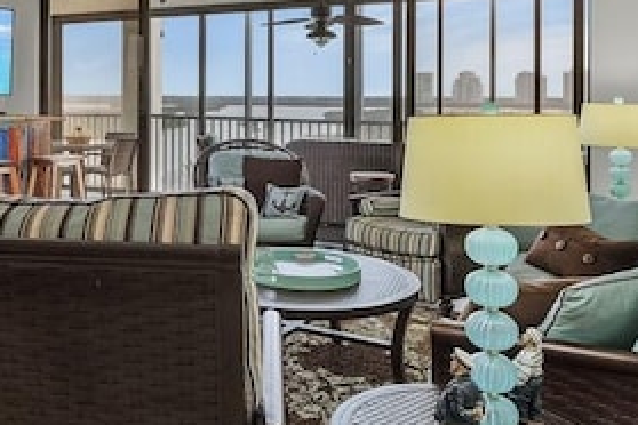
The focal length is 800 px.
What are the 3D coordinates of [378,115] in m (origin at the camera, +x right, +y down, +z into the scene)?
(0.57, -0.97, 8.03)

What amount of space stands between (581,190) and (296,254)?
206cm

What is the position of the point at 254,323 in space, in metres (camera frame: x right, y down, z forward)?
(-0.14, 0.22, 1.67)

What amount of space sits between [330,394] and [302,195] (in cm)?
183

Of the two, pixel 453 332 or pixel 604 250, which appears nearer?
pixel 453 332

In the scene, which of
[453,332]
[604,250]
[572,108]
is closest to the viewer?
[453,332]

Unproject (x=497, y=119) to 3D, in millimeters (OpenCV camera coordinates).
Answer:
(381, -208, 1824)

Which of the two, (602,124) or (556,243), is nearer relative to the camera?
(556,243)

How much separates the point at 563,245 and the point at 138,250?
236cm

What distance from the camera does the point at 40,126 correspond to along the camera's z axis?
21.3ft

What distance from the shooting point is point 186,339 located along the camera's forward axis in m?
1.51

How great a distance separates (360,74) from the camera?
780 cm

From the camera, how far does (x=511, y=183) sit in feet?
5.88

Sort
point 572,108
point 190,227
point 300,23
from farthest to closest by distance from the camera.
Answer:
point 300,23
point 572,108
point 190,227

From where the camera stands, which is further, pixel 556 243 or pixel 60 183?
pixel 60 183

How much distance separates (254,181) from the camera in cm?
559

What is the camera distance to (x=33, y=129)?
21.0 feet

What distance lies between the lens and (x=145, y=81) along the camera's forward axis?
23.0 feet

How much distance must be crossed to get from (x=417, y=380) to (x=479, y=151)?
198 centimetres

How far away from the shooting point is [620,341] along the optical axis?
7.56 feet

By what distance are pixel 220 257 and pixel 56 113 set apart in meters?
6.41

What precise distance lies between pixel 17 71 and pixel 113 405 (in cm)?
639

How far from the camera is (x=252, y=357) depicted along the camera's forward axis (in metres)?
1.66
